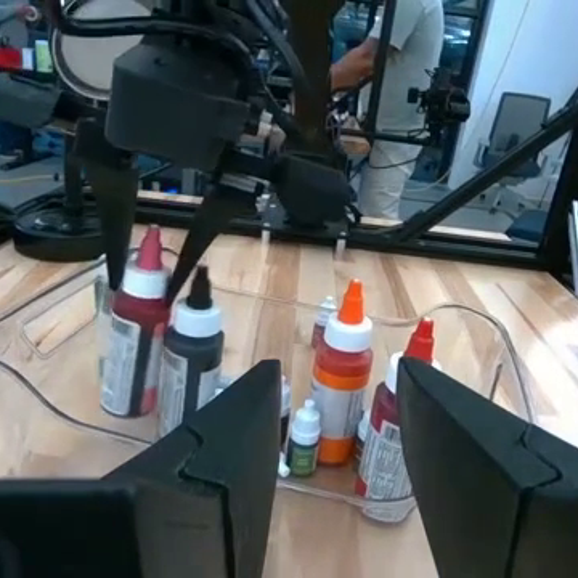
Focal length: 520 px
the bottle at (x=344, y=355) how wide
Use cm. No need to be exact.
About 3 centimetres, judging by the image.
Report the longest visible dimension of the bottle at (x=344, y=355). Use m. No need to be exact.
It's 0.12 metres long.
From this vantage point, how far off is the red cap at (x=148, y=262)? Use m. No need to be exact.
Looks like 0.29 metres.
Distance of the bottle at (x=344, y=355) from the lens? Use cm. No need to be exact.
Looks like 31 centimetres.
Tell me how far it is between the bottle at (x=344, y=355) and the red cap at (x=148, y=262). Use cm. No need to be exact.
The distance is about 12 centimetres.
